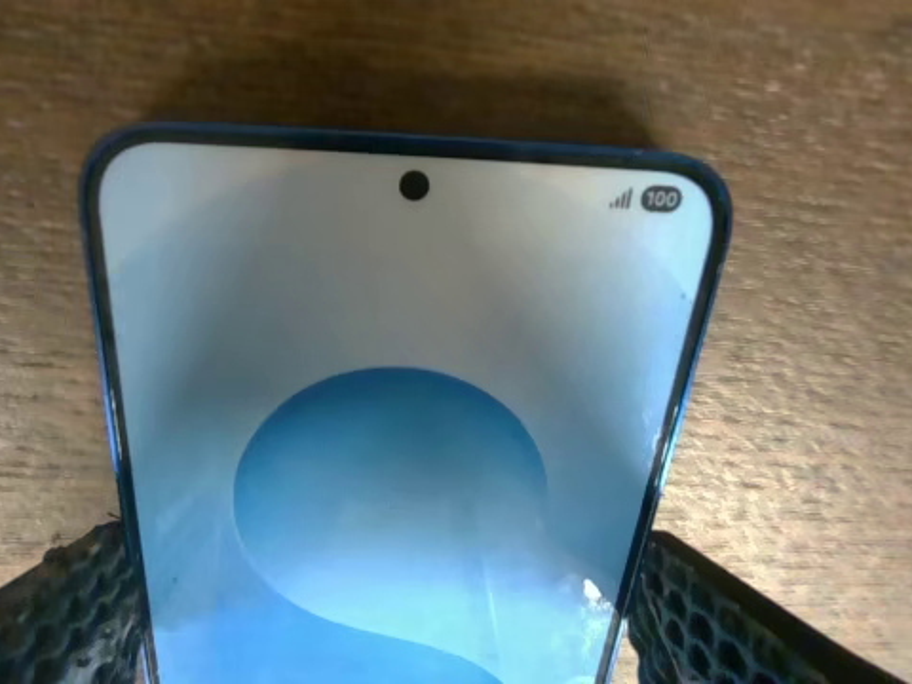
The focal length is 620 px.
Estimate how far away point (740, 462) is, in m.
0.10
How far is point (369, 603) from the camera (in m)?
0.09
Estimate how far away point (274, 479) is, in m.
0.08
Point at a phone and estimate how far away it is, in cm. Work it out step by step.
Pixel: (401, 306)
Opposite edges: (107, 403), (683, 403)
Span in the image = 683 − 107 = 576 px
Physical span ≈ 7.5 cm
Depth = focal length × physical span / span in the image = 620 × 7.5 / 576 = 8.1 cm
